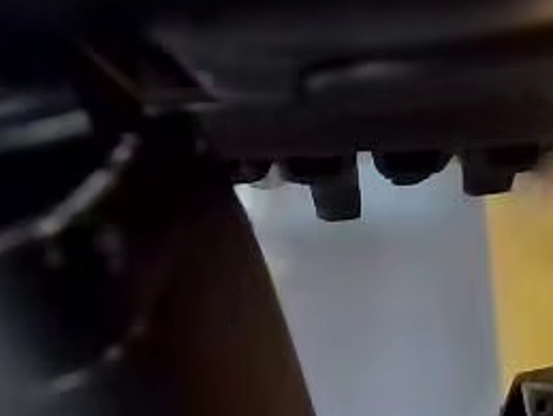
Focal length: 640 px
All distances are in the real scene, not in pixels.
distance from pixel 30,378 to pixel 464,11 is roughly 5 centimeters
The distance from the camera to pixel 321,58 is 6 centimeters.
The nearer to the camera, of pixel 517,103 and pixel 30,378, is pixel 30,378.
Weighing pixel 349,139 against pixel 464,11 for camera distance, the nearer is pixel 464,11.
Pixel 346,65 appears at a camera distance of 6 centimeters.
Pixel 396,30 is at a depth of 6 centimeters.
